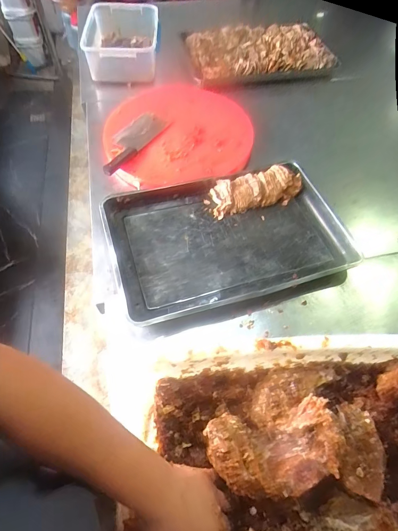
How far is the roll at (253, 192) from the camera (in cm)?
88.2
